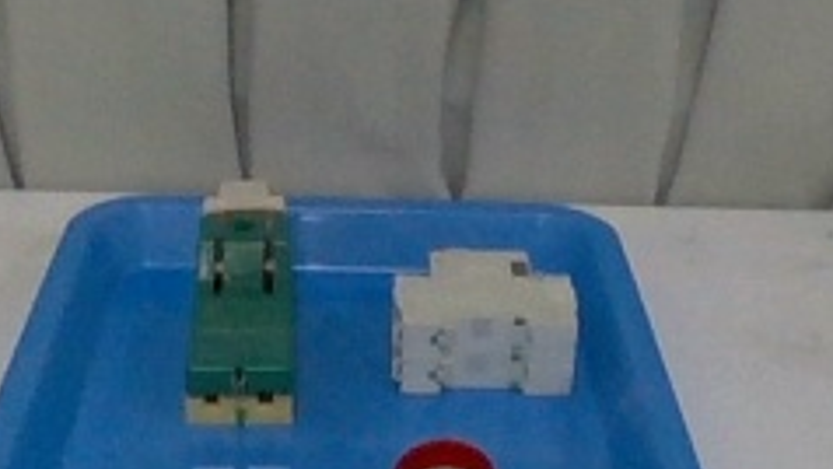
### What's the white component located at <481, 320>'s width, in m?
About 0.075 m.

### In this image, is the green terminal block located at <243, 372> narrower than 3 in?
Yep.

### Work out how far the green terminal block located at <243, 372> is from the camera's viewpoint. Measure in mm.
About 556 mm.

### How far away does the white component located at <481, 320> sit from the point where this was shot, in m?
About 0.579 m.

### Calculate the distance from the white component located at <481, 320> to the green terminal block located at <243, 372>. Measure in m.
About 0.101 m.

